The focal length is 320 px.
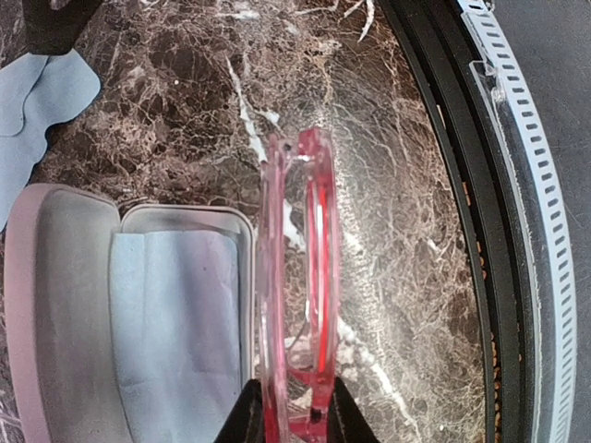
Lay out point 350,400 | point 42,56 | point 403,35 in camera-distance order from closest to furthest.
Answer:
1. point 350,400
2. point 42,56
3. point 403,35

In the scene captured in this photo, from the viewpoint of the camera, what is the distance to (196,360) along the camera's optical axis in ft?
0.506

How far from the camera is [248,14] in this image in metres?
0.174

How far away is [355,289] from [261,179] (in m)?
0.079

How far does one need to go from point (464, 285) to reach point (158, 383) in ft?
0.636

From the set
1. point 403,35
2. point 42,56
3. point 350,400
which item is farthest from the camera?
point 403,35

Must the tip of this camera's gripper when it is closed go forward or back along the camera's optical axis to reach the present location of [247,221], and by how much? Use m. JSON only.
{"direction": "forward", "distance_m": 0.061}

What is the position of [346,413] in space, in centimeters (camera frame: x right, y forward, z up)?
(1.5, 6.9, -4.7)

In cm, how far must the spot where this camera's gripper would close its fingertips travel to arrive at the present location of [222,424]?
9.4

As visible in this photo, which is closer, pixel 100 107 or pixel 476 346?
pixel 100 107

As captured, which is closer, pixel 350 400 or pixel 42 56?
pixel 350 400

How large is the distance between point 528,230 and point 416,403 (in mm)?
149

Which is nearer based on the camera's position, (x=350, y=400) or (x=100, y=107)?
(x=350, y=400)

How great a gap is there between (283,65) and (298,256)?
113mm

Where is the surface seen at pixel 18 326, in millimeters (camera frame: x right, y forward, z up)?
(-82, 69, -32)

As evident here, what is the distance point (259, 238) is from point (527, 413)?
0.277m

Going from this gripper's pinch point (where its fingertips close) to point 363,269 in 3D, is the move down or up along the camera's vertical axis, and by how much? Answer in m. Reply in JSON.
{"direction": "up", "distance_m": 0.028}

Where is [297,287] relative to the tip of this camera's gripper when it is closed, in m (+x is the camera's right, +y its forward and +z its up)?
(0.003, 0.074, 0.020)

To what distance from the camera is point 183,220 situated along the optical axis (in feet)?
0.491

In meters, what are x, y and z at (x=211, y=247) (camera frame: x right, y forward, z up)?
(-0.038, 0.155, -0.012)

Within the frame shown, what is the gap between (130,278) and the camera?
14.0cm

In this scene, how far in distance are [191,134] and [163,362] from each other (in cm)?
12.5

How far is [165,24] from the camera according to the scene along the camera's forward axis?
0.545 feet

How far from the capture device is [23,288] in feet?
0.230

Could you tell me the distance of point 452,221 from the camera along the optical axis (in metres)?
0.184

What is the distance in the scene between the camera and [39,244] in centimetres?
7.5

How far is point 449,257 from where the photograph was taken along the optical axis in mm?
182
